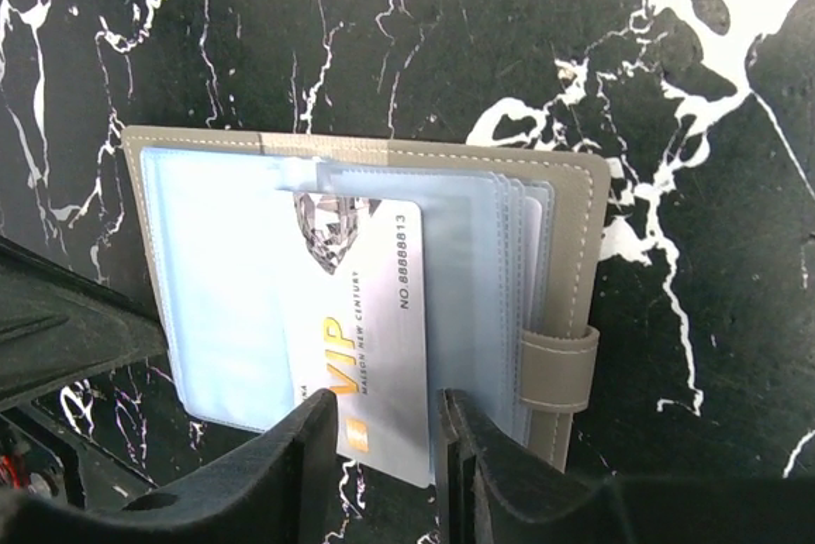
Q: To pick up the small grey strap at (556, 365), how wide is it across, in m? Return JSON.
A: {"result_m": 0.02}
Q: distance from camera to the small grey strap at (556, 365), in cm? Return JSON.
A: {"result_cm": 14}
